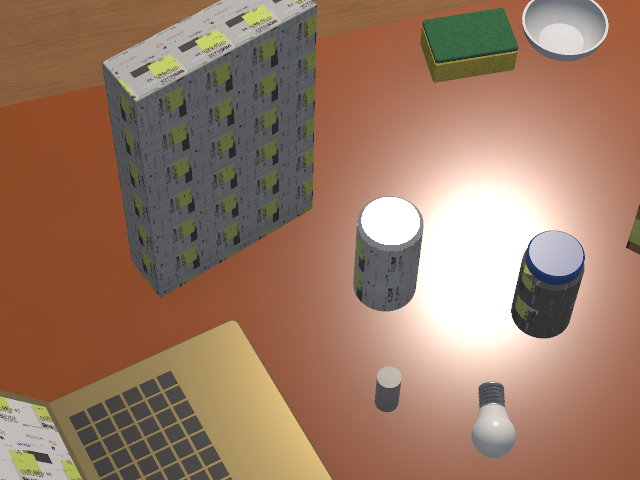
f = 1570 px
Question: The bowl seen at [565, 28] vs the bulb seen at [492, 423]: is the first one nearer the camera?
Answer: No.

Question: What's the camera's distance to pixel [183, 461]? Roughly is fine. Reply in plain English.
Answer: I'd estimate 5 feet.

Question: What's the z-distance of pixel [97, 119] from the camera? Roughly is fine. Reply in plain English.
Answer: 6 feet.

